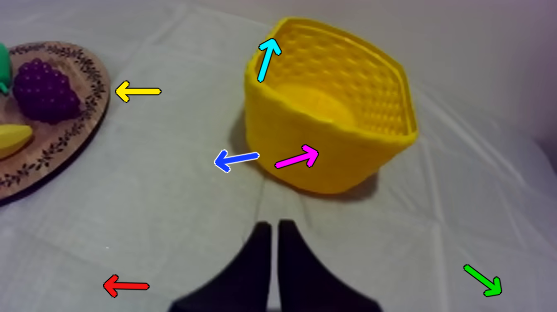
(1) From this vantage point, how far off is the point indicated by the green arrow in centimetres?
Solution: approx. 32.4 centimeters
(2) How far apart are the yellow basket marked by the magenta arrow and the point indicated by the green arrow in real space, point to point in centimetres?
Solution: approx. 30.5 centimeters
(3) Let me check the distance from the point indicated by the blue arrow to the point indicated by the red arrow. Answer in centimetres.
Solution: approx. 17.2 centimeters
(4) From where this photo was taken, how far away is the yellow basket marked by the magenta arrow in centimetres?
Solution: approx. 29.1 centimeters
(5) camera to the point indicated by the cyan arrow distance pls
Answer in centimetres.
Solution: approx. 35.3 centimeters
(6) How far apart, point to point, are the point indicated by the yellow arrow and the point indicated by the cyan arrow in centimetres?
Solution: approx. 20.3 centimeters
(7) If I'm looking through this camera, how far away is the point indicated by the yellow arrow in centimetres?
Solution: approx. 36.2 centimeters
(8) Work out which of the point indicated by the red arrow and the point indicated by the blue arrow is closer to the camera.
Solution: the point indicated by the red arrow
